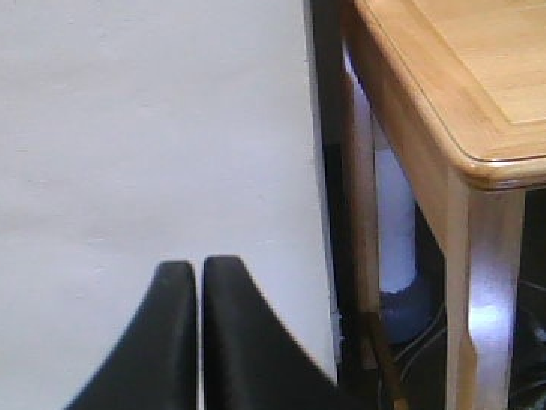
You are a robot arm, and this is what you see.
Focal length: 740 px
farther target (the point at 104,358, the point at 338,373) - The point at 338,373
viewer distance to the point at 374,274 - 48.2 inches
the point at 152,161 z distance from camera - 31.7 inches
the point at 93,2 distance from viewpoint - 27.3 inches
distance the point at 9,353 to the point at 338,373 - 18.0 inches
